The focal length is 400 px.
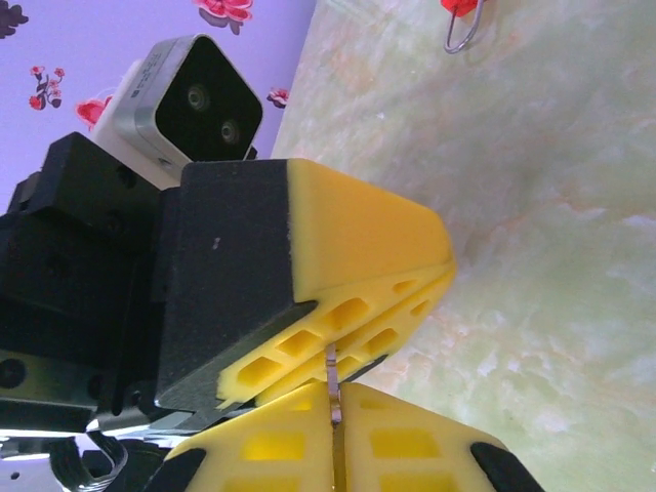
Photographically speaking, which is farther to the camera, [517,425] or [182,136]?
[517,425]

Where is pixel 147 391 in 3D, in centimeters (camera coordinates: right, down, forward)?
(-4.2, 3.3, 9.0)

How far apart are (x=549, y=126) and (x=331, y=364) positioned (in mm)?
185

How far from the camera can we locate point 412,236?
8.8 centimetres

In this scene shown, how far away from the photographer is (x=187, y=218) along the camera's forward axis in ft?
0.307

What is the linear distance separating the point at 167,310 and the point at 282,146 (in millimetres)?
538

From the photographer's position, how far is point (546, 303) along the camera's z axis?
0.181 meters

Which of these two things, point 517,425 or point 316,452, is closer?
point 316,452

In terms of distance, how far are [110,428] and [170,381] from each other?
3.1cm

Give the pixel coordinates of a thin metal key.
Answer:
(332, 369)

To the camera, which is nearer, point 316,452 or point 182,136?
point 316,452

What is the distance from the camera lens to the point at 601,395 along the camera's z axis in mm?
153

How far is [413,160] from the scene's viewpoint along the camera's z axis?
30.1cm

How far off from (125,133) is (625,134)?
0.200m

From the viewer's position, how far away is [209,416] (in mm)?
95

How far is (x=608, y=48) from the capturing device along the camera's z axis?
0.620 ft

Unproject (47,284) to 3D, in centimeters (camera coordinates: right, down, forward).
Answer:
(-6.2, 0.8, 8.6)

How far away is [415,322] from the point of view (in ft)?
0.352
